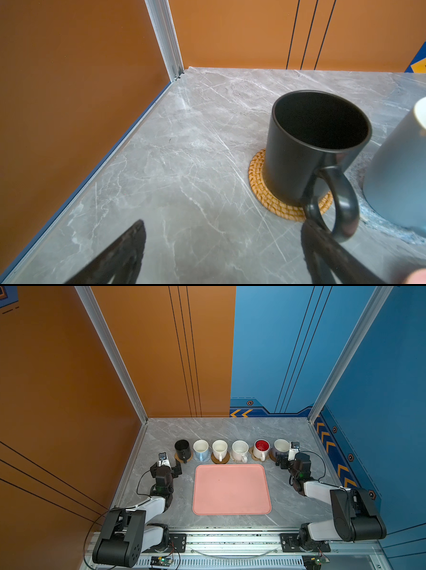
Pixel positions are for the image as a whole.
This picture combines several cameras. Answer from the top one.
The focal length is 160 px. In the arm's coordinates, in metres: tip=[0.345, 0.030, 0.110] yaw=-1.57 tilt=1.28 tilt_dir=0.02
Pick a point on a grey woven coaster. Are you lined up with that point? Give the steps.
Grey woven coaster: at (367, 215)
Going straight down, the gripper lands at: (228, 267)
Offset right in the image ≈ 0.156 m
Offset up in the image ≈ 0.040 m
Image right, in the arm's axes = (cos(yaw), sin(yaw)) = (cos(-1.57), sin(-1.57)) = (0.001, -1.000)
Image up, in the arm's axes = (-sin(yaw), cos(yaw)) = (1.000, 0.001)
Move = offset right · image right + offset up · image up = 0.156 · (0.001, -1.000) + 0.040 · (1.000, 0.001) = (0.040, -0.156) m
Goal = tip + move = (0.345, 0.030) + (0.040, -0.156) = (0.385, -0.126) m
Length of the move = √(0.040² + (-0.156)²) = 0.161 m
Lined up (within 0.02 m)? 0.161 ≥ 0.02, so no
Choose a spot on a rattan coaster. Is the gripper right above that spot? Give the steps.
Rattan coaster: at (257, 178)
Going straight down, the gripper lands at: (228, 267)
Offset right in the image ≈ 0.042 m
Offset up in the image ≈ 0.090 m
Image right, in the arm's axes = (cos(yaw), sin(yaw)) = (cos(-1.57), sin(-1.57)) = (0.001, -1.000)
Image up, in the arm's axes = (-sin(yaw), cos(yaw)) = (1.000, 0.001)
Move = offset right · image right + offset up · image up = 0.042 · (0.001, -1.000) + 0.090 · (1.000, 0.001) = (0.090, -0.042) m
Goal = tip + move = (0.345, 0.030) + (0.090, -0.042) = (0.435, -0.012) m
Length of the move = √(0.090² + (-0.042)²) = 0.099 m
Lined up (within 0.02 m)? 0.099 ≥ 0.02, so no
